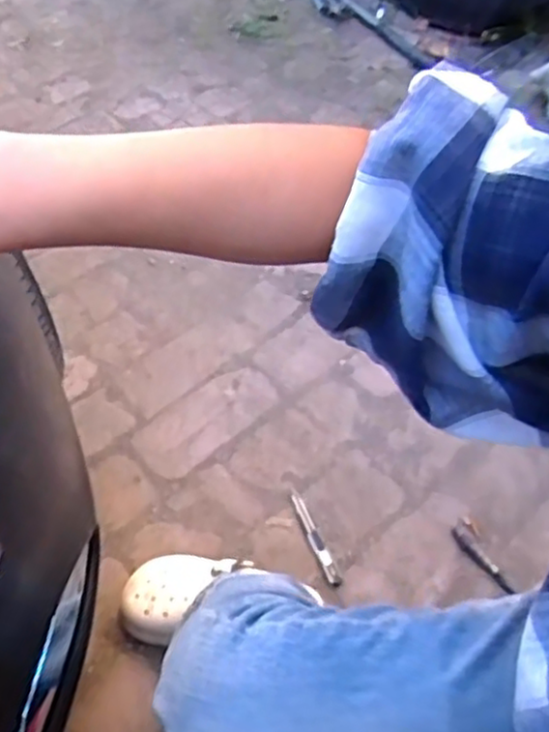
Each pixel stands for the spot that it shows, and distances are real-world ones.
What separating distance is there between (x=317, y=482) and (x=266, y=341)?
0.904 feet

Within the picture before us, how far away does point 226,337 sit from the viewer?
1189 millimetres

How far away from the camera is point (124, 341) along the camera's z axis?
3.937ft

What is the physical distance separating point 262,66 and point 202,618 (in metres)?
1.49

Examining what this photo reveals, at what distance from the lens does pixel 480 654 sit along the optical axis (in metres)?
0.48

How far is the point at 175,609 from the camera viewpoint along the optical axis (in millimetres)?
867

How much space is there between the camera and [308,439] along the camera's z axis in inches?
42.10

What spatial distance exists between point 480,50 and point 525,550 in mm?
1296

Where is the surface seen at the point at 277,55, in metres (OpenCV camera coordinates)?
(0.008, -0.786, 1.695)

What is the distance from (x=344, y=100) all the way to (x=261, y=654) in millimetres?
1463

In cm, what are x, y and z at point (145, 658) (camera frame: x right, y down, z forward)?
(-15.9, 36.2, 90.7)

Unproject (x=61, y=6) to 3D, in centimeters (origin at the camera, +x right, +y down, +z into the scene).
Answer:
(-59.4, -100.4, 188.9)

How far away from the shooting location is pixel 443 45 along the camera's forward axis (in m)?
1.74

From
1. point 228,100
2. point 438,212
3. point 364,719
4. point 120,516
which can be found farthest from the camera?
point 228,100

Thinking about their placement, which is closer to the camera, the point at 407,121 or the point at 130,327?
the point at 407,121

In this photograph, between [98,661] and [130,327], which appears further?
[130,327]

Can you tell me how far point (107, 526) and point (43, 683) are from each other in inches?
14.62

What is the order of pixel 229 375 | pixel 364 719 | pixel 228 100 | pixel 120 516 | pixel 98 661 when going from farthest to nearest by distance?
pixel 228 100, pixel 229 375, pixel 120 516, pixel 98 661, pixel 364 719

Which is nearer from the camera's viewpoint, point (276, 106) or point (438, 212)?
point (438, 212)

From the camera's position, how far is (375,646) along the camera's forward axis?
47.3 cm

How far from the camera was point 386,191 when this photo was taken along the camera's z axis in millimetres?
327

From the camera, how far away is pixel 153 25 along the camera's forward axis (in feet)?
5.98

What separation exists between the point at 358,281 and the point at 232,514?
2.261 ft
